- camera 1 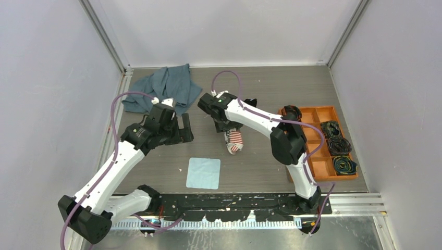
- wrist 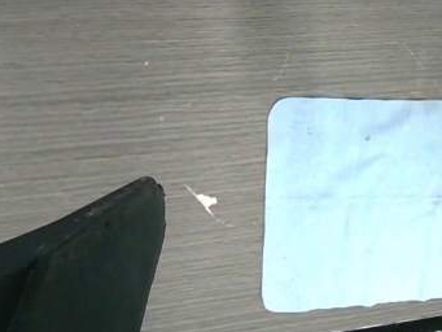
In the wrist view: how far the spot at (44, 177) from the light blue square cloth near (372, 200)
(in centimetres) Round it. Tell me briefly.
~18cm
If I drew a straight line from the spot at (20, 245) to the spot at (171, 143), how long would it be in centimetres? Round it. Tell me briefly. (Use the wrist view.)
Approximately 21cm.
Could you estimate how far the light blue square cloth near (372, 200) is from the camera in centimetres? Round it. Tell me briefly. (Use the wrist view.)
The depth is 33cm.
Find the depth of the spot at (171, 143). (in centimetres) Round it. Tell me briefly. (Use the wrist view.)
31cm from the camera.
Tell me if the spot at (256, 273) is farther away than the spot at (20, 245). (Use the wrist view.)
yes
